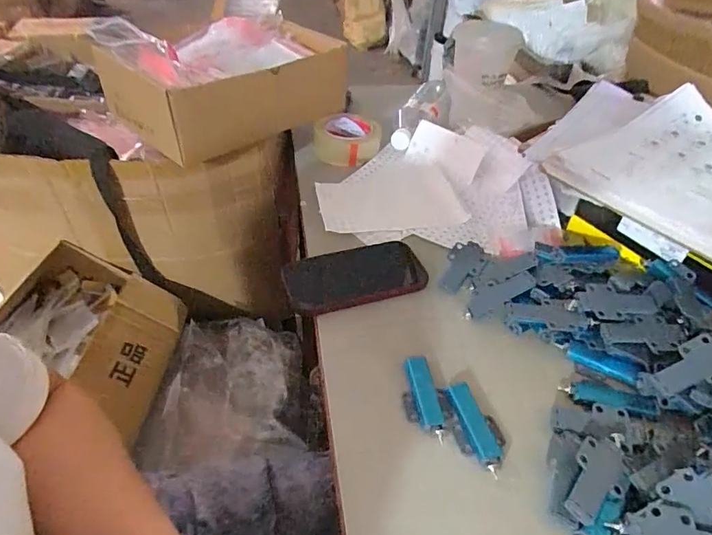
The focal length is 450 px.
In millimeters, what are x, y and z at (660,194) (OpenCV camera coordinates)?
(328, -79, 493)

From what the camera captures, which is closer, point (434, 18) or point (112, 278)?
point (112, 278)

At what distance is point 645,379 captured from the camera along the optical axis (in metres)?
0.43

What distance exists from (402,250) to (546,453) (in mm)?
273

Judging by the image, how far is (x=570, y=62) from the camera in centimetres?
121.7

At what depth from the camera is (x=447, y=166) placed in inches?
27.95

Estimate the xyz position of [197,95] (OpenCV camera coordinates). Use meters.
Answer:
(-0.237, -0.256, 0.676)

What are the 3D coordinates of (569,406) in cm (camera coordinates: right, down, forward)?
(20.0, 13.0, 42.9)

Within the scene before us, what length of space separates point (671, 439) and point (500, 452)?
147 millimetres

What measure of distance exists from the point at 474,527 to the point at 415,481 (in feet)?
0.18

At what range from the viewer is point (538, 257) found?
536 mm

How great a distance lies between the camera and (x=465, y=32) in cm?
78.9

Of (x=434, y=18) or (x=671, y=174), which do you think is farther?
(x=434, y=18)

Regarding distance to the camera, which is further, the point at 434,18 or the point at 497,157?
the point at 434,18

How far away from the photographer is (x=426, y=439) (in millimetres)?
408

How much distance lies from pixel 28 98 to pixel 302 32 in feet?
1.71

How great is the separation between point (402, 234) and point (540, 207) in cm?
20.3

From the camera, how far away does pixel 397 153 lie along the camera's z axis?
0.77 metres

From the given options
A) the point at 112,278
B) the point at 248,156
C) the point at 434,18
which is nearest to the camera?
the point at 248,156

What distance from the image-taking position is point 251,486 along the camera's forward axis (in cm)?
51.1

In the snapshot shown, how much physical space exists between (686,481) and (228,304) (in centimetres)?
73.3

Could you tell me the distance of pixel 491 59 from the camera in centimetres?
81.1

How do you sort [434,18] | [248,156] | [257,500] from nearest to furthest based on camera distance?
[257,500] → [248,156] → [434,18]
